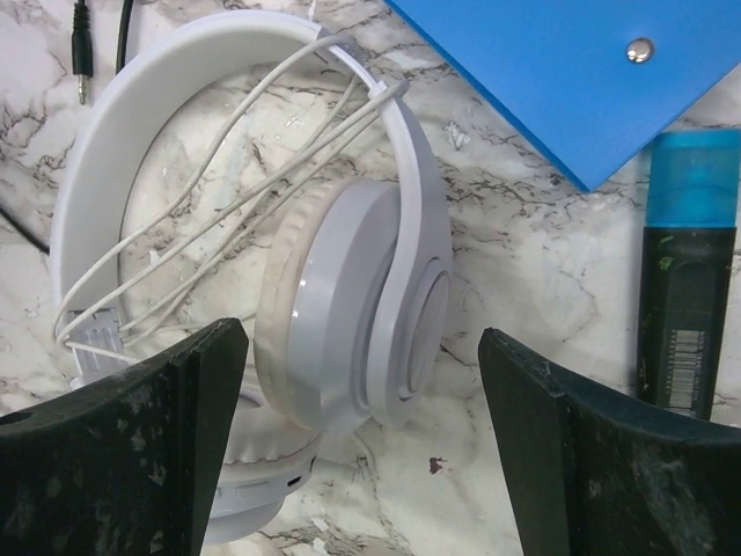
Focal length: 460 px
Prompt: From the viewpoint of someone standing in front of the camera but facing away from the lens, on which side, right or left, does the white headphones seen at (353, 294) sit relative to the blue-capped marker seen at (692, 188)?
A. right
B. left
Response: B

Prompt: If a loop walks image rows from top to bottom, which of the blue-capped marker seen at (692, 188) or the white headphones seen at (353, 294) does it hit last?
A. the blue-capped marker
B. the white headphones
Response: B

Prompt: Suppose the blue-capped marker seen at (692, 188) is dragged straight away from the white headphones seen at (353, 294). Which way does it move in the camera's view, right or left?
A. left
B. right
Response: B

